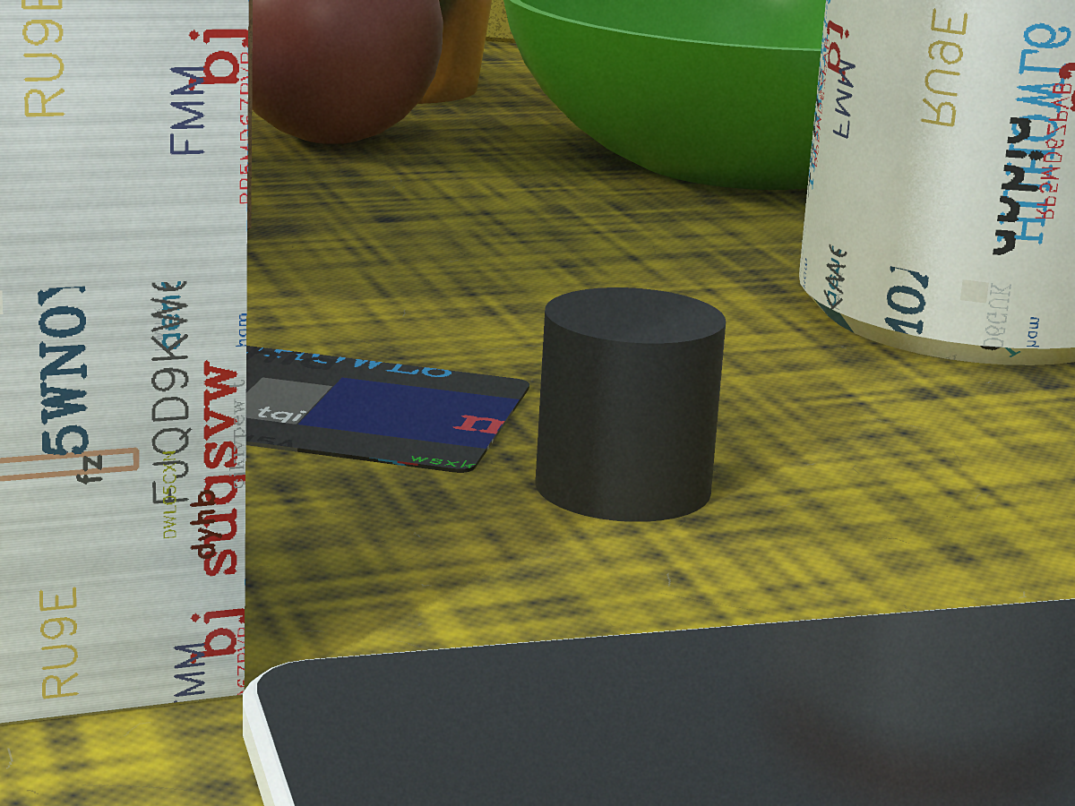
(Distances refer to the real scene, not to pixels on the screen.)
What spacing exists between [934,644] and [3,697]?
0.139 m

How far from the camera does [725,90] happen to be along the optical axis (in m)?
0.575

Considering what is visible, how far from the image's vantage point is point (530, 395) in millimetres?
448

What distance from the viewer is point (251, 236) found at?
1.801 feet

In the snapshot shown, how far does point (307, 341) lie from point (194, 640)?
16.9 cm

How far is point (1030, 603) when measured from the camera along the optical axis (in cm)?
34.4

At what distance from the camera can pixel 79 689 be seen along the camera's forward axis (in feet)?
1.009

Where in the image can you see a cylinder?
(629, 403)

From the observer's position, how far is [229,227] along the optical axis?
0.957ft

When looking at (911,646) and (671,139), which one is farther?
(671,139)

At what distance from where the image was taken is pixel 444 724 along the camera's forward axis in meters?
0.296

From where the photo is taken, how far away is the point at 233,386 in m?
0.300

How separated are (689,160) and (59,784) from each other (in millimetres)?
352

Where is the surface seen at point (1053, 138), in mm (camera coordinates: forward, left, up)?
(460, -110, 57)

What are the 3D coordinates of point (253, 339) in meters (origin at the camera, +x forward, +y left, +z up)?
(0.472, 0.062, 0.014)

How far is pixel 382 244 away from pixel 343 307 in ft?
0.181

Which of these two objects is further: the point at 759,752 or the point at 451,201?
the point at 451,201
